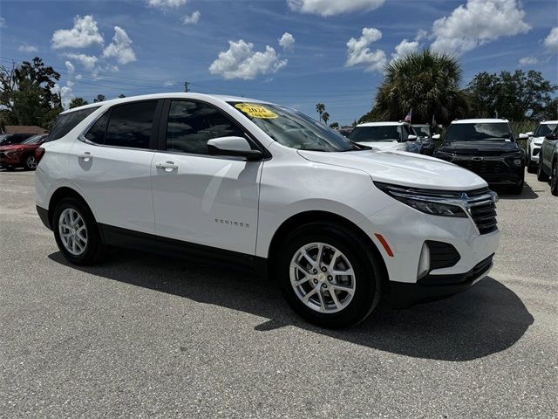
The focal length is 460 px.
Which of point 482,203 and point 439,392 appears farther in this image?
point 482,203

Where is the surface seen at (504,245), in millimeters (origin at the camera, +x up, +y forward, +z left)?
(-464, 5840, -2892)

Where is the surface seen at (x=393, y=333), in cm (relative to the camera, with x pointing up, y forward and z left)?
(-92, 338, -85)

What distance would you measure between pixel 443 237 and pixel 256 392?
154cm

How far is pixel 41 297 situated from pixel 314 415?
2.95m

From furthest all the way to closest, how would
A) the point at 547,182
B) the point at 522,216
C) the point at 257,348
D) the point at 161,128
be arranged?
1. the point at 547,182
2. the point at 522,216
3. the point at 161,128
4. the point at 257,348

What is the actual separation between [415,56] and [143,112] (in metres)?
25.2

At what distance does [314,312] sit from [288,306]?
50 centimetres

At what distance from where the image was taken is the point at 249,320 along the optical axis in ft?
11.8

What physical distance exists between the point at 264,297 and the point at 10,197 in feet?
31.2

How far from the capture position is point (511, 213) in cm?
792

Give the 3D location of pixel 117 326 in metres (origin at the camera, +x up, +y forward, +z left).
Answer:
(-0.90, 3.53, 1.25)

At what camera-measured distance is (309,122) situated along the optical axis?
445 cm

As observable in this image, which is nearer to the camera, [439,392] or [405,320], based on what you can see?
[439,392]

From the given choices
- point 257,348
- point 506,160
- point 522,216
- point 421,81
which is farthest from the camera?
point 421,81

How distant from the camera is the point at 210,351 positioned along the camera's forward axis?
312 cm

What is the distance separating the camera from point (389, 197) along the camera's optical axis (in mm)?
3068

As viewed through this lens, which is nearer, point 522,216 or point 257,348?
point 257,348

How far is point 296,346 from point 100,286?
2.23 metres

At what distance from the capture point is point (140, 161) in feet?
13.8

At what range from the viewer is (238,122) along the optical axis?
149 inches

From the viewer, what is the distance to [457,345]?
319cm

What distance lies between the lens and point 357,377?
279 cm
